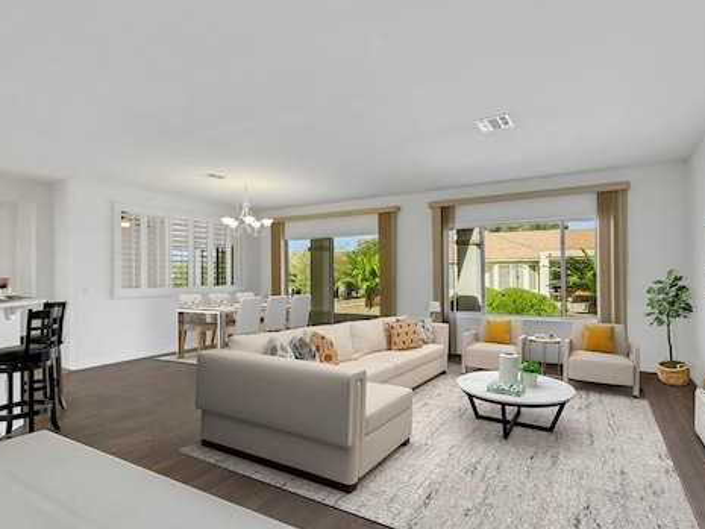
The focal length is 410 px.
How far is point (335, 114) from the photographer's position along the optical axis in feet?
11.7

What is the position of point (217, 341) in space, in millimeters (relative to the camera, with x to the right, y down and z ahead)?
(-2076, 1218, 6641)

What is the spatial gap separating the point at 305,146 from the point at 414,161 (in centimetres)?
135

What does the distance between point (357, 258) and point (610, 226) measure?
4.19 meters

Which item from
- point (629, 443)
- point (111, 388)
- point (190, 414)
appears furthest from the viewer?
point (111, 388)

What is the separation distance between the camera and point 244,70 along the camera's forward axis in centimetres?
288

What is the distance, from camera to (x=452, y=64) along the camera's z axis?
8.79ft

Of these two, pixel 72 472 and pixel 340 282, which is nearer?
pixel 72 472

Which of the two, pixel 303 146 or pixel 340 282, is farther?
pixel 340 282

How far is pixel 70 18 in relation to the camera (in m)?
2.38

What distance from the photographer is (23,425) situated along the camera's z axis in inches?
148

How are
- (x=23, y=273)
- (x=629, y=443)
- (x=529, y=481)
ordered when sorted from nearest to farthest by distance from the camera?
(x=529, y=481) → (x=629, y=443) → (x=23, y=273)

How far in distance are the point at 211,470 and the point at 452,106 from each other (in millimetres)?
3227

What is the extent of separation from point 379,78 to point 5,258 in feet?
20.8

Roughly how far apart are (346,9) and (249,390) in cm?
237

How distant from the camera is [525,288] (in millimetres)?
5884

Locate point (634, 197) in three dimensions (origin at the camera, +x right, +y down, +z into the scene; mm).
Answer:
(3639, -858, 4991)

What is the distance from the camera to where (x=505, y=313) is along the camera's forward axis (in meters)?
6.01

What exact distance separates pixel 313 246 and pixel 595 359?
5353 millimetres

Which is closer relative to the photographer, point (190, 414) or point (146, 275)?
point (190, 414)

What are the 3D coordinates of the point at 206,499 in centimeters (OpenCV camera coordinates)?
(-22, 37, 66)

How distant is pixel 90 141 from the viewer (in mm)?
4476

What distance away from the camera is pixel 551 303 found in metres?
5.65
